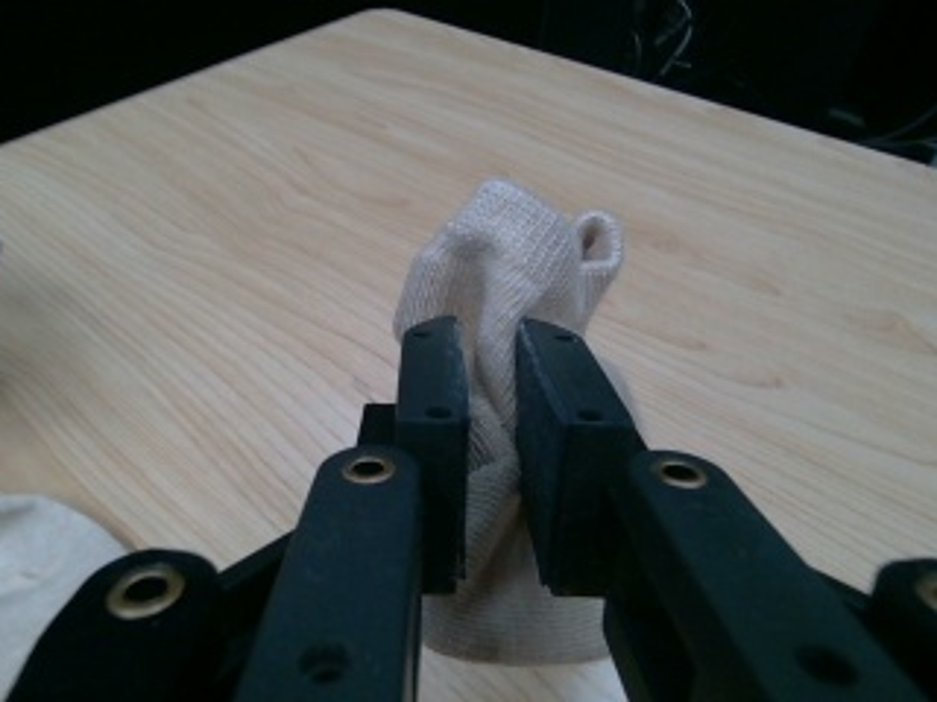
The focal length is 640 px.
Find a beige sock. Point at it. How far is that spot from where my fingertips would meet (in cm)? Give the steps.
Where the fingertips would meet: pixel (485, 387), depth ~ 11.2 cm
Beige sock: pixel (516, 264), depth ~ 11.2 cm
Ahead = object depth - fingertip depth = 11.2 - 11.2 = 0.0 cm
Right of the fingertips ~ 0.6 cm
Down from the fingertips ~ -2.2 cm
Distance = sqrt(ahead**2 + right**2 + down**2) = sqrt(0.0**2 + 0.6**2 + (-2.2)**2) = 2.3 cm
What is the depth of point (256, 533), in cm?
21.5
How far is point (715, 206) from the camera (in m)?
0.356
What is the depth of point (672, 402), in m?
0.255
